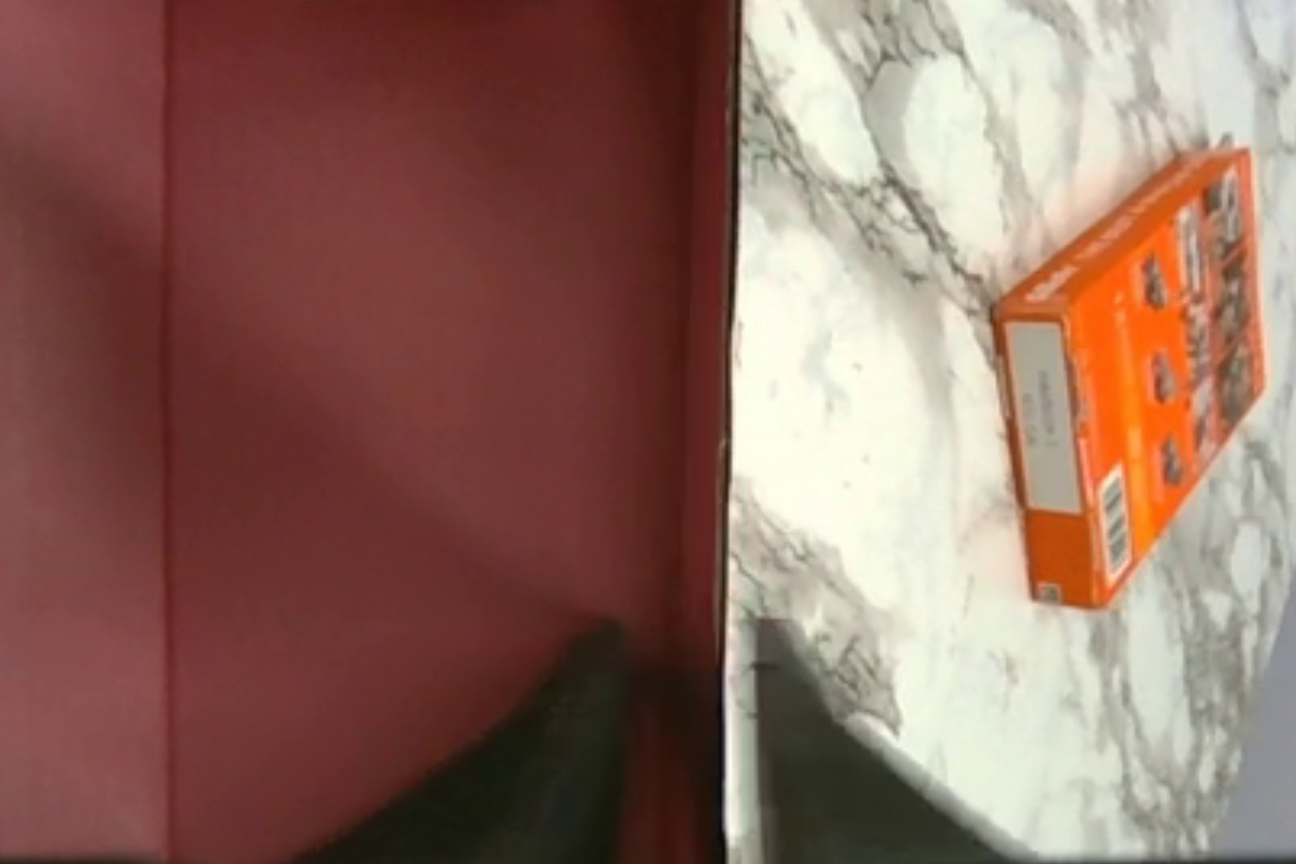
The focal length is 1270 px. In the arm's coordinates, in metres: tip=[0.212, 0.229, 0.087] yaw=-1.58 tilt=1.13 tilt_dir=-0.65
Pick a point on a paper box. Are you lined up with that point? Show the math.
Paper box: pixel (407, 349)
Going straight down, the gripper lands at: (685, 651)
Error right in the image: about -0.012 m
Error up in the image: about 0.036 m
Image right, in the arm's axes = (cos(yaw), sin(yaw)) = (cos(-1.58), sin(-1.58)) = (-0.009, -1.000)
Image up, in the arm's axes = (-sin(yaw), cos(yaw)) = (1.000, -0.009)
Move = error right * image right + error up * image up = -0.012 * (-0.009, -1.000) + 0.036 * (1.000, -0.009) = (0.036, 0.012) m
New position = tip + move = (0.212, 0.229) + (0.036, 0.012) = (0.248, 0.241) m
Length of the move = sqrt(0.036^2 + 0.012^2) = 0.038 m
Lined up (within 0.02 m)? 0.038 >= 0.02, so no
